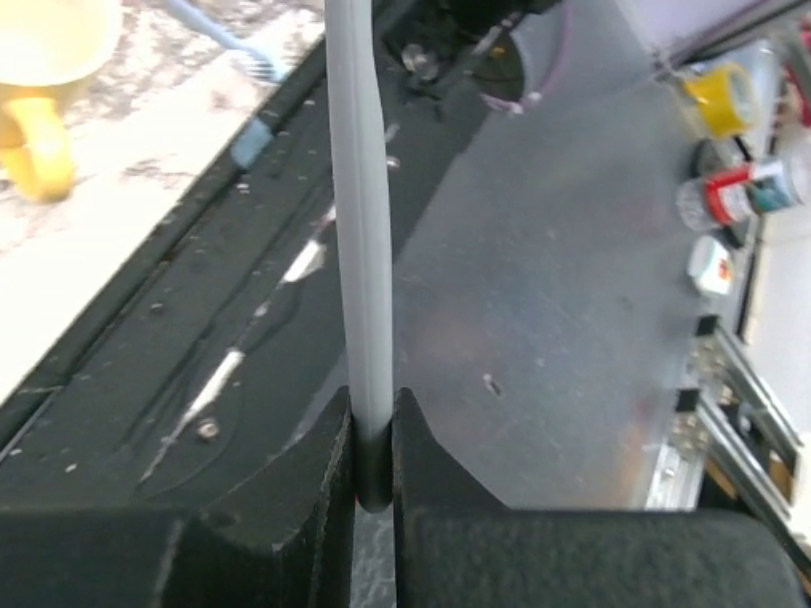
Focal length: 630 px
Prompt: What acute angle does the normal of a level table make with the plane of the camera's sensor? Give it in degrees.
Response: 50 deg

